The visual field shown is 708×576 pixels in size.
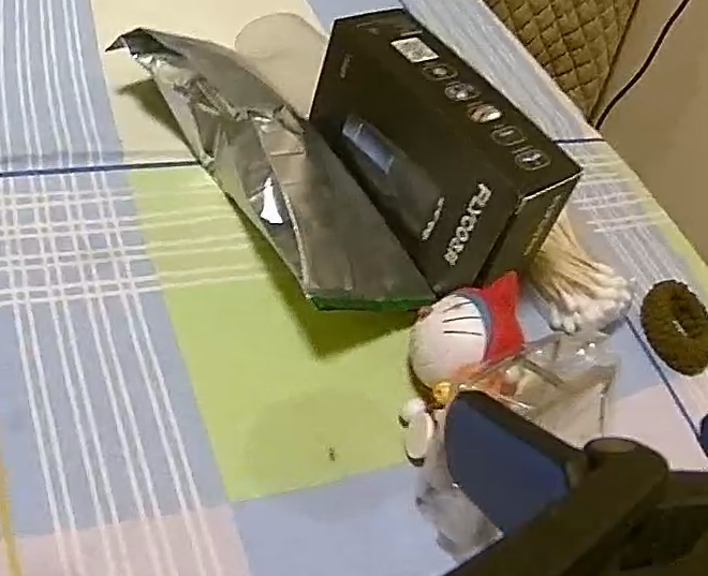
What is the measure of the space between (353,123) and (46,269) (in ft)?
0.508

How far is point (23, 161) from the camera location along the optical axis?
34.3 cm

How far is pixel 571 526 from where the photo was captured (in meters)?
0.082

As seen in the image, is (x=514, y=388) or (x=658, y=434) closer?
(x=514, y=388)

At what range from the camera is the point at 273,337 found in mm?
323

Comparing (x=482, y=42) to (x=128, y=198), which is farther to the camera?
(x=482, y=42)

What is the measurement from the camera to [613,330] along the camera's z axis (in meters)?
0.387

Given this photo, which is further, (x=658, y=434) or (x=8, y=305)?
(x=658, y=434)

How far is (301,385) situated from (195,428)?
4.8cm

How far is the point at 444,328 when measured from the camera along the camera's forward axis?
0.303 meters

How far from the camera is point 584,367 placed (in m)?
0.286

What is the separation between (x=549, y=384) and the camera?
0.900ft

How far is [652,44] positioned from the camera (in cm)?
99.7

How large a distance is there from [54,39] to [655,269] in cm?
36.1

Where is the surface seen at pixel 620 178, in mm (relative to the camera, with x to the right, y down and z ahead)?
(169, -64, 479)

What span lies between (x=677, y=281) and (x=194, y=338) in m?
0.252

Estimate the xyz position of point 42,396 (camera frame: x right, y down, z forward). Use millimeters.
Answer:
(-111, 41, 272)

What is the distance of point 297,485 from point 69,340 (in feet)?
0.336

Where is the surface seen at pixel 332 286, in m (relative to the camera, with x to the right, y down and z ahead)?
(-0.008, 0.000, 0.304)

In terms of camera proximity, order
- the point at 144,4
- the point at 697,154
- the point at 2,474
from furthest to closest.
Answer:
the point at 697,154
the point at 144,4
the point at 2,474

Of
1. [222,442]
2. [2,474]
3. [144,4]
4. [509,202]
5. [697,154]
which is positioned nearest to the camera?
[2,474]

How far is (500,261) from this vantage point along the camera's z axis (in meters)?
0.334

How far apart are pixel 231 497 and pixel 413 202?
0.499 ft
